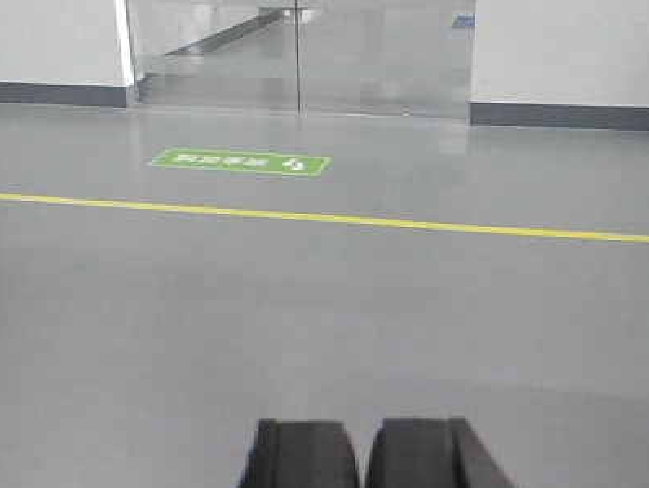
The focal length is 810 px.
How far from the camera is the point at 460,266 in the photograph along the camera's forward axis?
2352 millimetres

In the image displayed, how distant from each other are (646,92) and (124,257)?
2481mm

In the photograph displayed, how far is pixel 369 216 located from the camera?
2741 mm

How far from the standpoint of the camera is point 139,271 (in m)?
2.363

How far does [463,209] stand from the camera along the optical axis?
2789mm

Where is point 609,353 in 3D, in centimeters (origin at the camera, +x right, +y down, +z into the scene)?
(67.1, 25.9, 188.3)

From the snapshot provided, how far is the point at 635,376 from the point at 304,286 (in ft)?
2.953

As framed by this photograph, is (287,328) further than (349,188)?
No

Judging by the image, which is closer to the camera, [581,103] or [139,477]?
[139,477]

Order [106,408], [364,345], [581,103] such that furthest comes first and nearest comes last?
[581,103]
[364,345]
[106,408]

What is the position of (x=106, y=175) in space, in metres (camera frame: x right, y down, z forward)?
(-0.844, -0.265, 3.198)

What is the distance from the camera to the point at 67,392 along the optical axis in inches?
70.48

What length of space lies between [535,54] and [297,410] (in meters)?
2.555

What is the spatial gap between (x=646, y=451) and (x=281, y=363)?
2.652 ft

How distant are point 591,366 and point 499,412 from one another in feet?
0.969

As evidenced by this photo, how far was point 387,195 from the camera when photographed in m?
2.944

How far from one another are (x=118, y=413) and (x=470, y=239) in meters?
1.275

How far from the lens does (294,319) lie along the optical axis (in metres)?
2.079

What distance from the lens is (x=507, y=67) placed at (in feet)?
12.291

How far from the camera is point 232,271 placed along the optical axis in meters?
2.350

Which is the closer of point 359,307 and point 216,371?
point 216,371

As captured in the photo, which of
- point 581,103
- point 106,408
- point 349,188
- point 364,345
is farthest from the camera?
point 581,103

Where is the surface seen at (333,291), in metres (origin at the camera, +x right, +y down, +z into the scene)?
(0.025, 0.131, 2.223)
